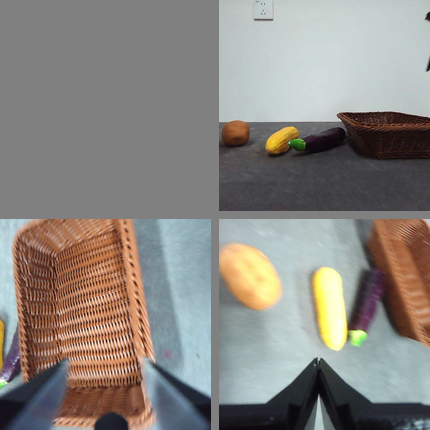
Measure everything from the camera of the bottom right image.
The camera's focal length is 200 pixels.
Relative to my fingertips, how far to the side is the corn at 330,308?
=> 18 millimeters right.
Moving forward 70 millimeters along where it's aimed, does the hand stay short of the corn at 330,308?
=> Yes.
